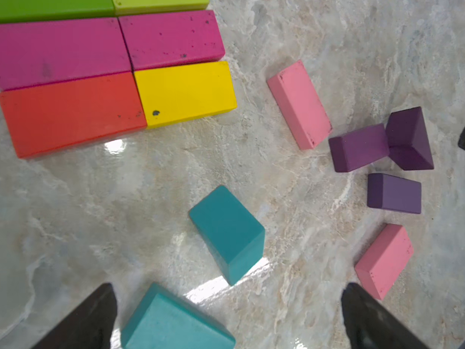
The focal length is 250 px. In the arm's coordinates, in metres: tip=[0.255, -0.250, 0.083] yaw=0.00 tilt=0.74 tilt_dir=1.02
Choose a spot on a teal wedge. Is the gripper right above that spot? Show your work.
Teal wedge: pixel (227, 232)
Where the gripper would land: (181, 250)
Offset right in the picture ~ 0.022 m
Offset up in the picture ~ 0.011 m
Picture right, in the arm's axes = (cos(yaw), sin(yaw)) = (cos(0.00), sin(0.00)) = (1.000, 0.000)
Picture up, in the arm's axes = (-sin(yaw), cos(yaw)) = (0.000, 1.000)
Move = offset right * picture right + offset up * picture up = 0.022 * (1.000, 0.000) + 0.011 * (0.000, 1.000) = (0.022, 0.011) m
Goal = tip + move = (0.255, -0.250) + (0.022, 0.011) = (0.277, -0.239) m
Length of the move = sqrt(0.022**2 + 0.011**2) = 0.025 m
Lined up (within 0.02 m)? 0.025 >= 0.02, so no
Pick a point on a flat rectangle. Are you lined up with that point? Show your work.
Flat rectangle: pixel (109, 48)
Where the gripper would land: (181, 250)
Offset right in the picture ~ -0.048 m
Offset up in the picture ~ 0.106 m
Picture right, in the arm's axes = (cos(yaw), sin(yaw)) = (cos(0.00), sin(0.00)) = (1.000, 0.000)
Picture up, in the arm's axes = (-sin(yaw), cos(yaw)) = (0.000, 1.000)
Move = offset right * picture right + offset up * picture up = -0.048 * (1.000, 0.000) + 0.106 * (0.000, 1.000) = (-0.048, 0.106) m
Goal = tip + move = (0.255, -0.250) + (-0.048, 0.106) = (0.207, -0.144) m
Length of the move = sqrt((-0.048)**2 + 0.106**2) = 0.116 m
Lined up (within 0.02 m)? 0.116 >= 0.02, so no
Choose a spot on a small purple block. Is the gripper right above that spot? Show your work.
Small purple block: pixel (392, 193)
Where the gripper would land: (181, 250)
Offset right in the picture ~ 0.190 m
Offset up in the picture ~ 0.031 m
Picture right, in the arm's axes = (cos(yaw), sin(yaw)) = (cos(0.00), sin(0.00)) = (1.000, 0.000)
Picture up, in the arm's axes = (-sin(yaw), cos(yaw)) = (0.000, 1.000)
Move = offset right * picture right + offset up * picture up = 0.190 * (1.000, 0.000) + 0.031 * (0.000, 1.000) = (0.190, 0.031) m
Goal = tip + move = (0.255, -0.250) + (0.190, 0.031) = (0.445, -0.219) m
Length of the move = sqrt(0.190**2 + 0.031**2) = 0.193 m
Lined up (within 0.02 m)? 0.193 >= 0.02, so no
